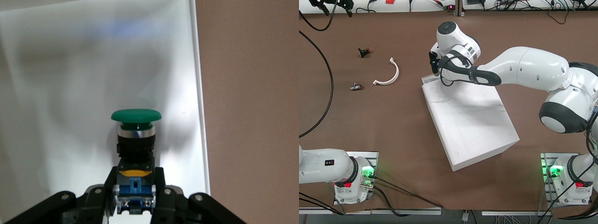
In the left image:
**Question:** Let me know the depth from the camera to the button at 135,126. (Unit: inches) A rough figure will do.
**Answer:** 5 in

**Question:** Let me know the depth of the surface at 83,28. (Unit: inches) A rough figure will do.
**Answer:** 6 in

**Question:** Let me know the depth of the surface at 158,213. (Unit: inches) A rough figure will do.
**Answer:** 4 in

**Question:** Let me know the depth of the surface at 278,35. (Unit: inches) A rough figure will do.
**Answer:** 9 in

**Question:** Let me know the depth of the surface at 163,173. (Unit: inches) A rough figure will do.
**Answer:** 6 in

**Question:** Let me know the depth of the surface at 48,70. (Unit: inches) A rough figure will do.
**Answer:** 6 in

